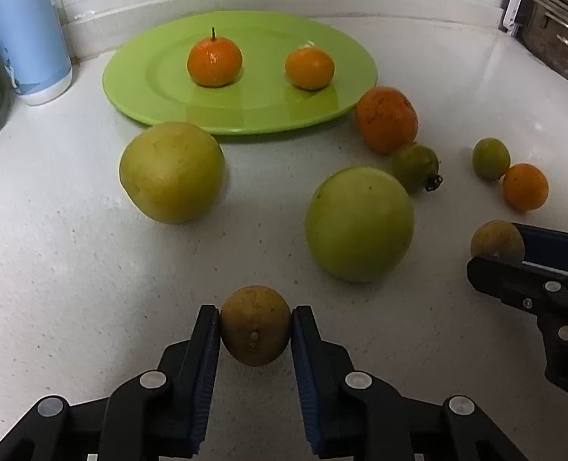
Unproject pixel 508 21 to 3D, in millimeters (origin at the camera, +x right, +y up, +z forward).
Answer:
(439, 392, 462)

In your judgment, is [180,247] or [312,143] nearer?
[180,247]

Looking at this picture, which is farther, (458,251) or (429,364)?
(458,251)

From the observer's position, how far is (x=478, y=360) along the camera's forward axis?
137 millimetres

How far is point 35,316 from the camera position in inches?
5.13

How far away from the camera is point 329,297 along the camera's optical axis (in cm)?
15.3

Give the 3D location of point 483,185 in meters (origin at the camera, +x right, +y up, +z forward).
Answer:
(0.138, 0.031, 0.208)

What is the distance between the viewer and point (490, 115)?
0.883 ft

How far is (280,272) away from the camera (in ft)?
0.519

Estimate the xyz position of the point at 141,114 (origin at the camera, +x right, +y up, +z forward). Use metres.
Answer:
(-0.088, 0.073, 0.192)

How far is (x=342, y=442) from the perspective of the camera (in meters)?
0.065

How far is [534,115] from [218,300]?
1.218 feet

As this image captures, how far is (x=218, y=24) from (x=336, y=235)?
27.7cm

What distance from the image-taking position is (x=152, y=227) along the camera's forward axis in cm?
16.7

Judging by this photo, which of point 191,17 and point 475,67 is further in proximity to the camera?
point 475,67

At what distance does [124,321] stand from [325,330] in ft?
0.289

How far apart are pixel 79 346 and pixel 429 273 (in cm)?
17.0

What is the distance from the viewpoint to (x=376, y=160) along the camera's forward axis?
21.0 centimetres

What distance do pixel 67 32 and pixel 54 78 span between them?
8.2 centimetres

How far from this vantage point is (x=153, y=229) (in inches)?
6.55

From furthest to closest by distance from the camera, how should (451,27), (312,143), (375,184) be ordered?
(451,27) > (312,143) > (375,184)

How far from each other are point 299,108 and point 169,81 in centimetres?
10.9

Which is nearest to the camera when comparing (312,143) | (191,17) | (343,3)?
(312,143)
